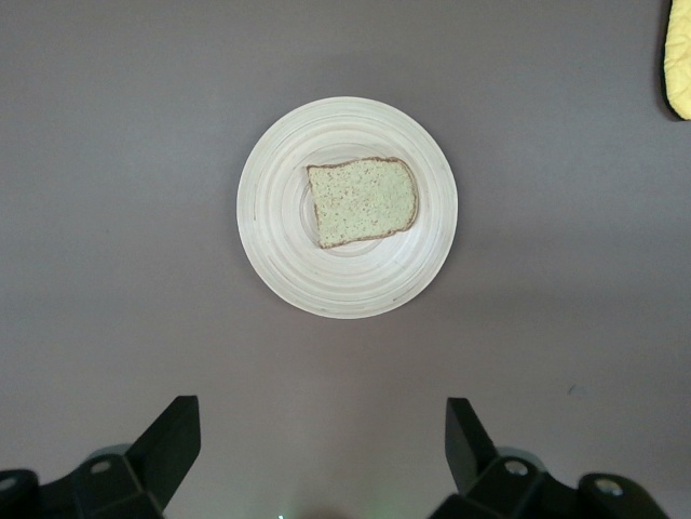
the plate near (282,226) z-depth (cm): 60.1
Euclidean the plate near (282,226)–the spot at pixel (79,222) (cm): 31.2
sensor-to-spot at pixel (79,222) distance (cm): 62.5
